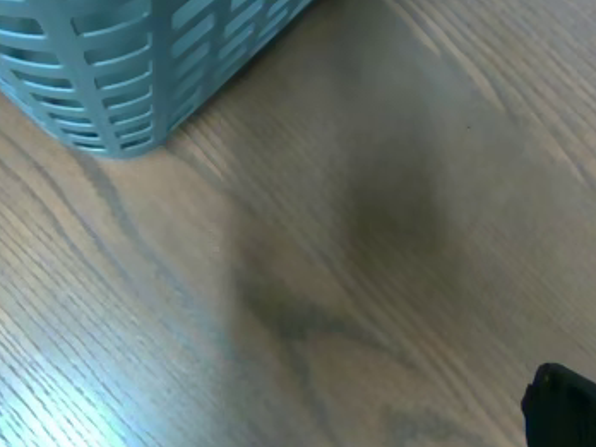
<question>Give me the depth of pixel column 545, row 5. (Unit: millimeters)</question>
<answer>The camera is 432 mm from pixel column 545, row 5.</answer>
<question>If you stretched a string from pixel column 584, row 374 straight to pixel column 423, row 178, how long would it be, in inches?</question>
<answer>Around 6.2 in.</answer>
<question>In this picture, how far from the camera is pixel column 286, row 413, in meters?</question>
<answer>About 0.324 m from the camera.</answer>
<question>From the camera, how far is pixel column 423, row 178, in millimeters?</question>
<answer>I'd estimate 377 mm.</answer>
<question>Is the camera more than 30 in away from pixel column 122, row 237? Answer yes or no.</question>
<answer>No</answer>
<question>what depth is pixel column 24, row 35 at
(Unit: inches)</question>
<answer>Roughly 6.5 in.</answer>
